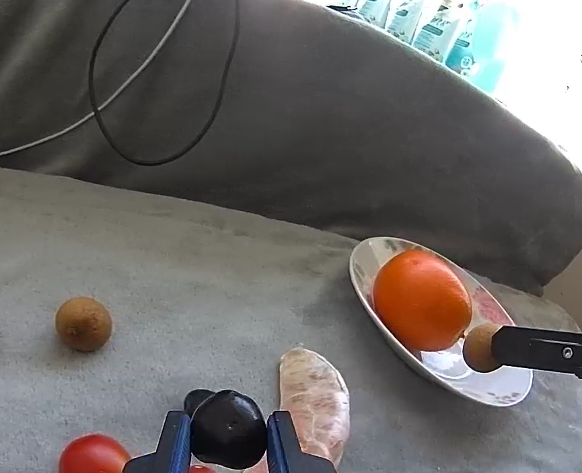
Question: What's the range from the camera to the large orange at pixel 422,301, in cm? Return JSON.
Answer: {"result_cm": 26.0}

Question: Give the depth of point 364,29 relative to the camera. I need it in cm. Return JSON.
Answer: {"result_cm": 32.2}

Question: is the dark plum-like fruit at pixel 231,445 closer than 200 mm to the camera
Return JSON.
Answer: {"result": true}

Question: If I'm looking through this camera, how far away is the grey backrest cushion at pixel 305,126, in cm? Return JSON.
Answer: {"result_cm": 35.9}

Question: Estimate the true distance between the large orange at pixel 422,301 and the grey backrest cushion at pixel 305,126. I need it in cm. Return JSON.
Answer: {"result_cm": 18.4}

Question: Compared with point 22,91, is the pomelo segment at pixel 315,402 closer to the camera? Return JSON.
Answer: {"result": true}

